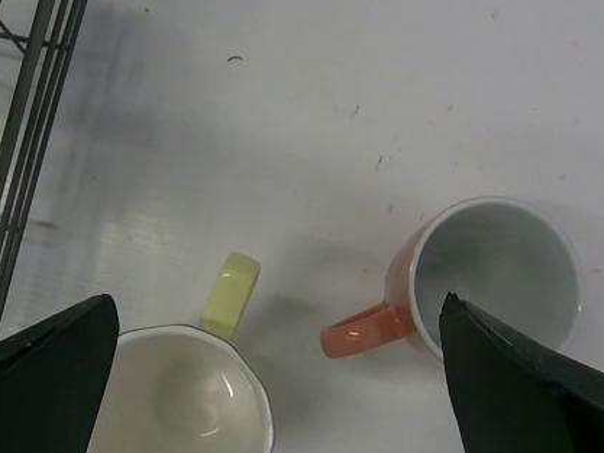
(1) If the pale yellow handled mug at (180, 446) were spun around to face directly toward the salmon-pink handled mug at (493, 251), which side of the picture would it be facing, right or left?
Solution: right
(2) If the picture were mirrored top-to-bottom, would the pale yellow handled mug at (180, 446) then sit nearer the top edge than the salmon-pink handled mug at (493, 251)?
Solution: yes
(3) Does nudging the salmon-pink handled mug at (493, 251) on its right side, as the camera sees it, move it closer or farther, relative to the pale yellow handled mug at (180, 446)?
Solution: closer
